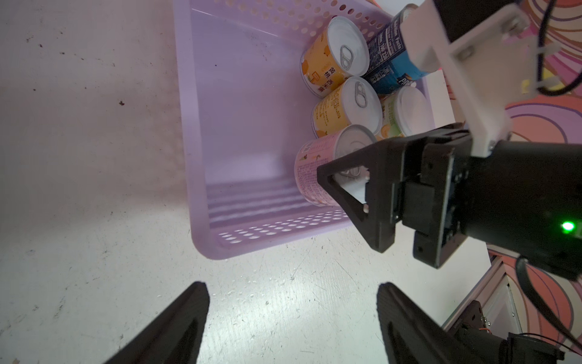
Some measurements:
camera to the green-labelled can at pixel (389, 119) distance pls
27.3 cm
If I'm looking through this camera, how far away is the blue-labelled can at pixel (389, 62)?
26.5 cm
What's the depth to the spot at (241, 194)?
22.9 cm
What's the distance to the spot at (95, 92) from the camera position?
17.9 cm
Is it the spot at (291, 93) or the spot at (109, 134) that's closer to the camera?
the spot at (109, 134)
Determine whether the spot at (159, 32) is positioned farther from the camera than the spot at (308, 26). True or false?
false
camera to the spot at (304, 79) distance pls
29.6 cm
